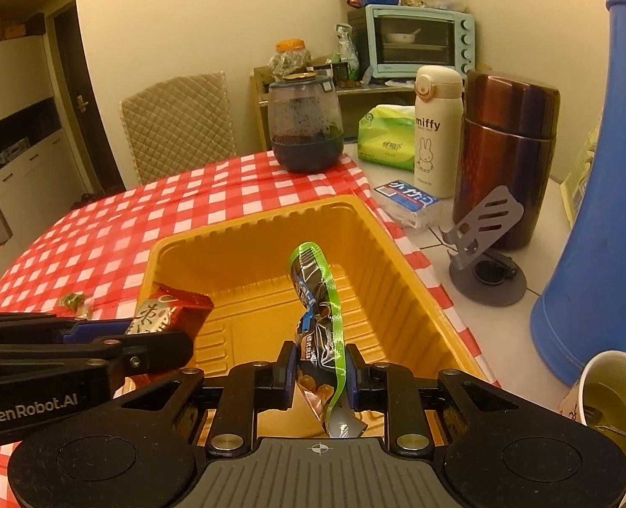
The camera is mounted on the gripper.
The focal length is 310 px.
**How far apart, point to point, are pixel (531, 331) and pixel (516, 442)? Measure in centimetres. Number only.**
24.6

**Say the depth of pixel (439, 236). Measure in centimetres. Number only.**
36.0

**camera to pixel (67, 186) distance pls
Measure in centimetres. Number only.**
227.9

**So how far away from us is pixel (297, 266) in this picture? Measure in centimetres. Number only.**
16.1

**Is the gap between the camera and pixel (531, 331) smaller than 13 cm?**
No

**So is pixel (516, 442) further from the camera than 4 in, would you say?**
No

